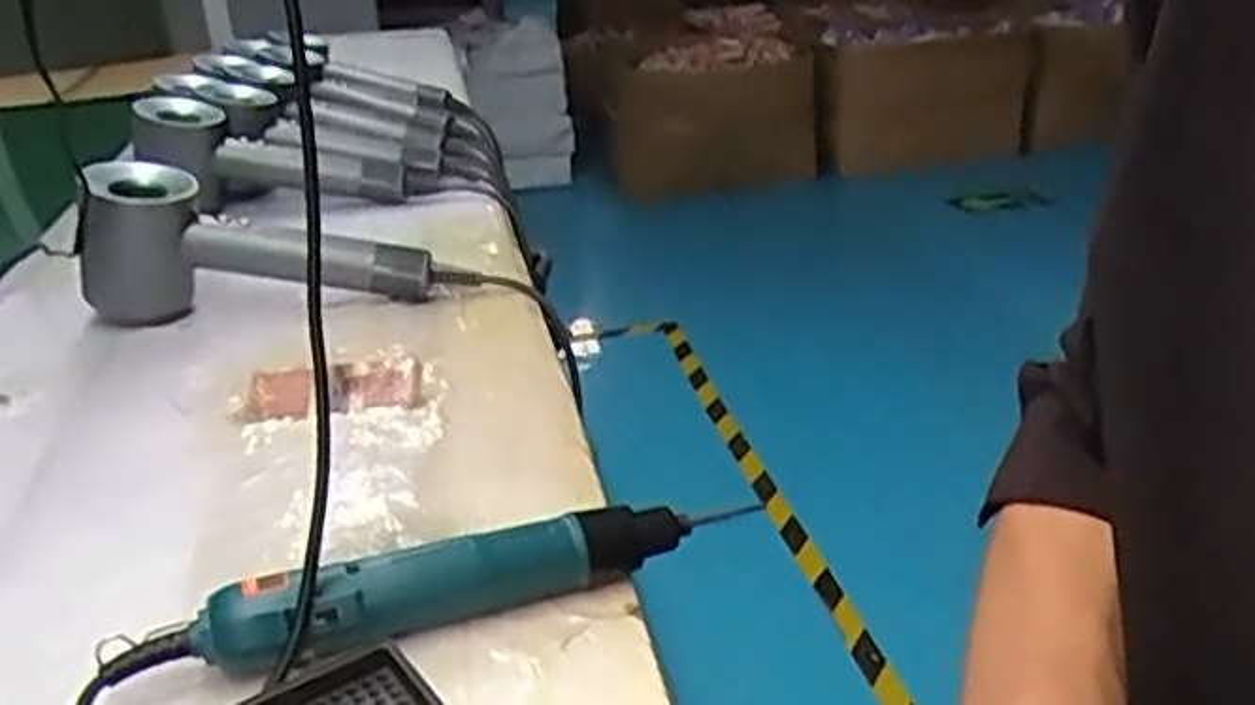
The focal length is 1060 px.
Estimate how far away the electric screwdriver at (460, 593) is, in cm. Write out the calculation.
Edges: (99, 672), (760, 506)
Physical size across the line of sight ≈ 29.0 cm
Size in pixels = √((760 − 99)² + (672 − 506)²) = 682 px
Depth = focal length × physical size / size in pixels = 1060 × 29.0 / 682 = 45.1 cm
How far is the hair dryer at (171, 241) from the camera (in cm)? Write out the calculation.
Edges: (79, 256), (432, 256)
Physical size across the line of sight ≈ 25.3 cm
Size in pixels = 432 − 79 = 353 px
Depth = focal length × physical size / size in pixels = 1060 × 25.3 / 353 = 76.0 cm
